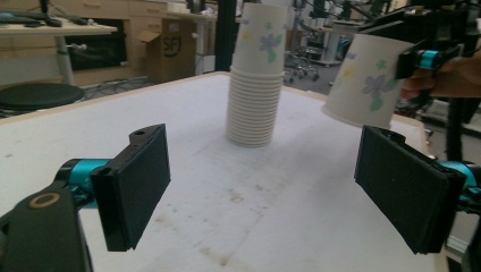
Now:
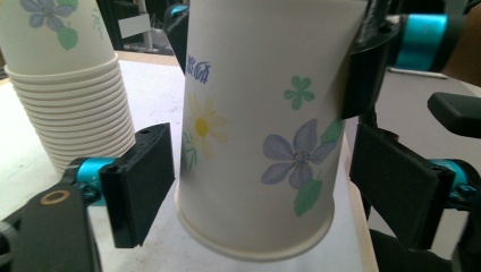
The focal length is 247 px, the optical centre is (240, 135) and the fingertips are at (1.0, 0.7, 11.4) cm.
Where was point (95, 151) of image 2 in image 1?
[254, 126]
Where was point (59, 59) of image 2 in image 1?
[263, 67]
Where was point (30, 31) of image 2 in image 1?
[257, 51]
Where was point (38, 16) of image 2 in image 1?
[264, 45]
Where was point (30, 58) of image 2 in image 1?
[250, 64]
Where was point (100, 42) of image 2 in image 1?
[281, 61]
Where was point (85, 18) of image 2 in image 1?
[281, 49]
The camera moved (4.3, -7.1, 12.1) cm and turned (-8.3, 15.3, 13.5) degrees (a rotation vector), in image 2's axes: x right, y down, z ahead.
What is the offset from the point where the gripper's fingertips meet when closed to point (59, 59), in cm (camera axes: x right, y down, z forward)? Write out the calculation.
Same point in image 1: (263, 67)
Lens distortion: small
Without the rotation = (263, 67) rotated by (8.3, -15.3, -13.5) degrees = (174, 29)
Disparity in x = 174 - 59 = 115 px
Pixels from centre = 174 - 240 = -66 px
Depth = (focal length · move right - pixels from centre · move ahead) / disparity = (247 · 4.3 - (-66) · 12.1) / 115 = (1062.1 - (-798.6)) / 115 = 1860.7 / 115 = 16.2 cm
Right of the camera ≈ -12.0 cm
Down from the camera ≈ -5.1 cm
Offset = (right, down, depth) - fingertips = (-12.0, -5.1, 16.2) - (1.0, 0.7, 11.4) = (-13.0, -5.8, 4.8) cm
Would the fingertips close on that exact spot? no
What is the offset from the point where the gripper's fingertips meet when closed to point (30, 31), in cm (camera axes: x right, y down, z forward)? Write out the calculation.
Same point in image 1: (257, 51)
Lens distortion: small
Without the rotation = (257, 51) rotated by (8.3, -15.3, -13.5) degrees = (163, 12)
Disparity in x = 163 - 30 = 133 px
Pixels from centre = 163 - 240 = -77 px
Depth = (focal length · move right - pixels from centre · move ahead) / disparity = (247 · 4.3 - (-77) · 12.1) / 133 = (1062.1 - (-931.7)) / 133 = 1993.8 / 133 = 15.0 cm
Right of the camera ≈ -12.9 cm
Down from the camera ≈ -6.4 cm
Offset = (right, down, depth) - fingertips = (-12.9, -6.4, 15.0) - (1.0, 0.7, 11.4) = (-13.9, -7.1, 3.6) cm
Would the fingertips close on that exact spot? no
